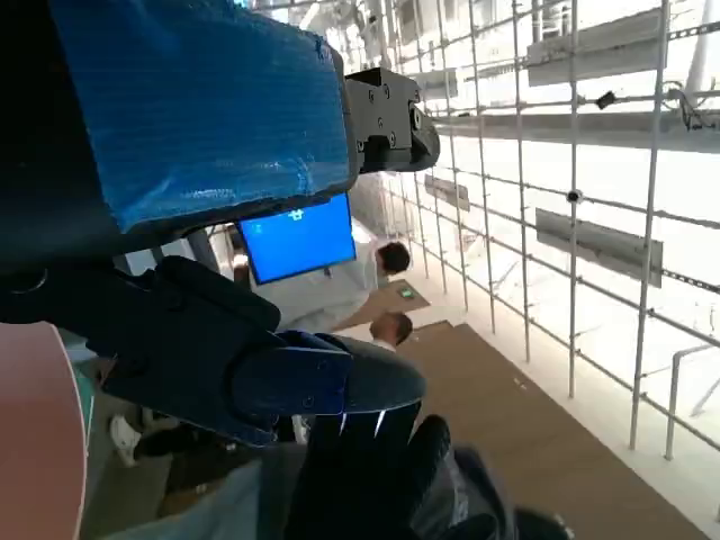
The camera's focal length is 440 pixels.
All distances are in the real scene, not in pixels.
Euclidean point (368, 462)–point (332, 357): 13.2 centimetres
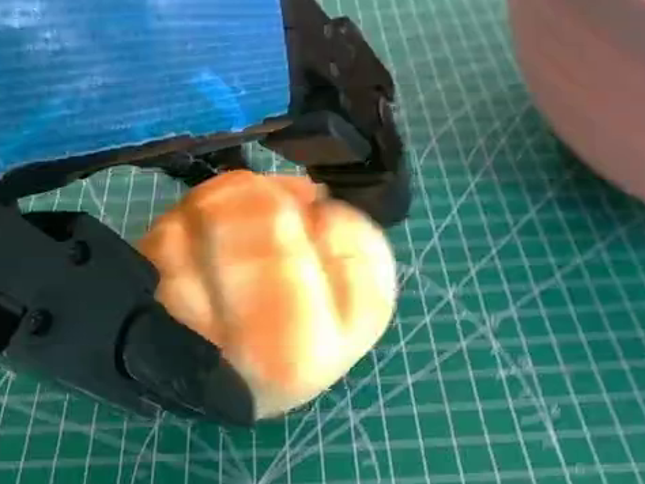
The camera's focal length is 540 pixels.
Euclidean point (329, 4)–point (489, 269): 17.2 centimetres
